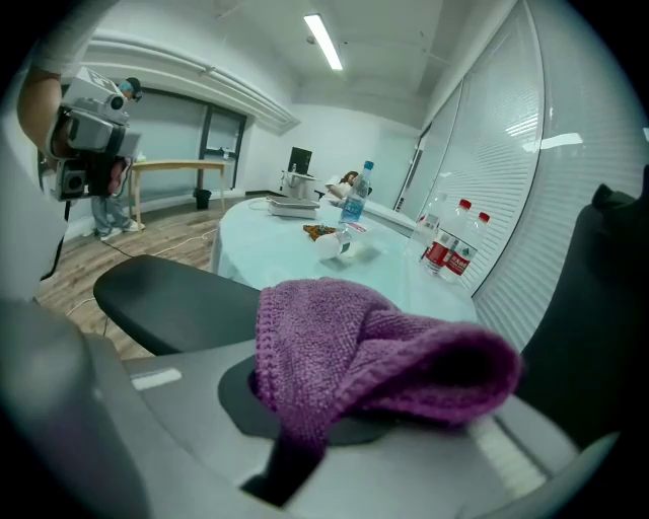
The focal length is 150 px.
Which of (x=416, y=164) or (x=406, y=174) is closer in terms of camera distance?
(x=416, y=164)

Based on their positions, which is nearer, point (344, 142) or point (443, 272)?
point (443, 272)

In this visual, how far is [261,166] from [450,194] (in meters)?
3.99

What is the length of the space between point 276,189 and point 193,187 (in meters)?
2.10

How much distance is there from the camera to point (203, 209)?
2.00 metres

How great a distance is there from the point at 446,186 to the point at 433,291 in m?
1.13

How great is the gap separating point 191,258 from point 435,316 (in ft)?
5.19

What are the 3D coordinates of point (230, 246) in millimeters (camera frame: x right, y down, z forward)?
(-152, -14, 232)

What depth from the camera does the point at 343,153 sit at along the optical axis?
3096 millimetres

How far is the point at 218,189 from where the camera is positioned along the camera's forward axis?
2.79 metres

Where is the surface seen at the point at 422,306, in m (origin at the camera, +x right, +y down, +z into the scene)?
(0.192, 0.099, 0.253)

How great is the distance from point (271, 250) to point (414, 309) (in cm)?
27.6

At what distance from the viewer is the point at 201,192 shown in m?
1.96

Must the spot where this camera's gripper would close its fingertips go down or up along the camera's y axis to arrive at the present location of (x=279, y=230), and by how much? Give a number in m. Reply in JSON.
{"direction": "up", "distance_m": 0.110}

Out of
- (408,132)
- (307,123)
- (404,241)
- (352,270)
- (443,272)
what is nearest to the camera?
(352,270)

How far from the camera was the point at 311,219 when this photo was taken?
0.49 metres

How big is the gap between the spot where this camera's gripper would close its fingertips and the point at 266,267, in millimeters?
142

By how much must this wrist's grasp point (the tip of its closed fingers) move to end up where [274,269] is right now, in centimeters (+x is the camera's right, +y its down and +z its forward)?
(-6.5, -3.2, 11.7)

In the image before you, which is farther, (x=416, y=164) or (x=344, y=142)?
(x=344, y=142)

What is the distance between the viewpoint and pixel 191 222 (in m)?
1.56

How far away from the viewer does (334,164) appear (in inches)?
127.91

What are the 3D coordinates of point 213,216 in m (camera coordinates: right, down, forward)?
(-1.552, -0.553, 1.883)

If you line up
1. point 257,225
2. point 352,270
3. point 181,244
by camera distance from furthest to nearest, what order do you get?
1. point 181,244
2. point 257,225
3. point 352,270

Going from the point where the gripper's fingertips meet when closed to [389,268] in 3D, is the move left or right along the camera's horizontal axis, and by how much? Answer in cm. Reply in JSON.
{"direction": "right", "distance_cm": 17.1}

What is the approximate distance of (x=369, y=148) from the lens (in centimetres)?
289.6

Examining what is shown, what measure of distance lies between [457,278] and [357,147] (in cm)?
359.1

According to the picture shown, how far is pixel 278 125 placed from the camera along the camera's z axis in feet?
10.50
